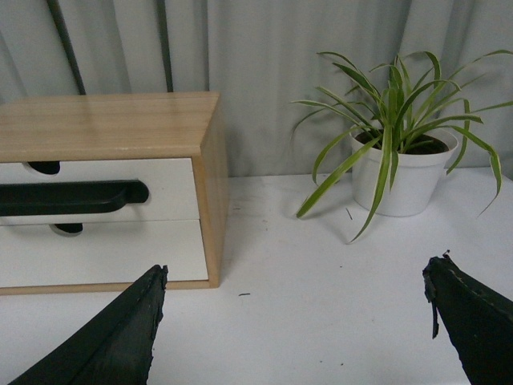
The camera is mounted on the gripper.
The distance between the camera and the drawer at x=38, y=257 comes out to 39.9 centimetres.
Seen from the wrist camera, the drawer at x=38, y=257 is offset from the fingertips by 28.5 centimetres to the left.
